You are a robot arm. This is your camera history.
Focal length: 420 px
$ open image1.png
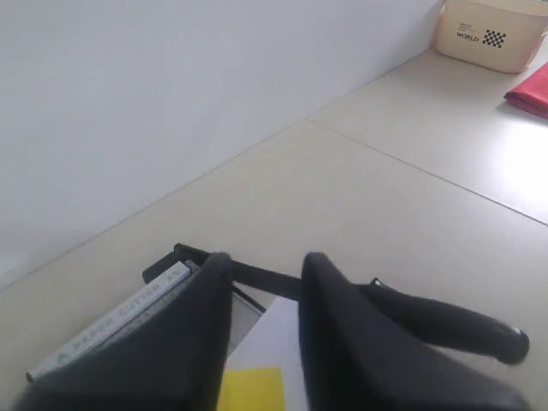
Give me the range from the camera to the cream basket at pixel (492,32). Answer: 97.3 cm.
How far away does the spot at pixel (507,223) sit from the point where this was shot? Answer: 57.6 cm.
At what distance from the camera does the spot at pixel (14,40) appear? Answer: 36.0 cm.
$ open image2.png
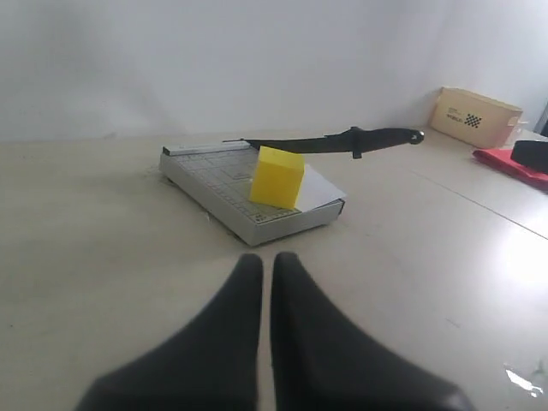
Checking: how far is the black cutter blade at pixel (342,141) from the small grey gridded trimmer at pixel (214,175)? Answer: 19.0 cm.
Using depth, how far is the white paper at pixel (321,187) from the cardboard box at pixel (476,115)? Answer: 91.2 cm.
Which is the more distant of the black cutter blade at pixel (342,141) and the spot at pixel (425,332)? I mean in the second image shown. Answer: The black cutter blade at pixel (342,141).
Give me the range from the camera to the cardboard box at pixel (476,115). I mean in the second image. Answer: 132.2 cm.
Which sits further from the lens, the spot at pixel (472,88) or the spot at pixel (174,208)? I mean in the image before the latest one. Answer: The spot at pixel (472,88).
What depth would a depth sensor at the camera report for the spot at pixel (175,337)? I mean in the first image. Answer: 7.2 cm.
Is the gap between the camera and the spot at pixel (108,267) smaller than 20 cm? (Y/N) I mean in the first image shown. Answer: N.
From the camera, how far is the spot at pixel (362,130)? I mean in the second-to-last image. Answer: 76.8 cm.
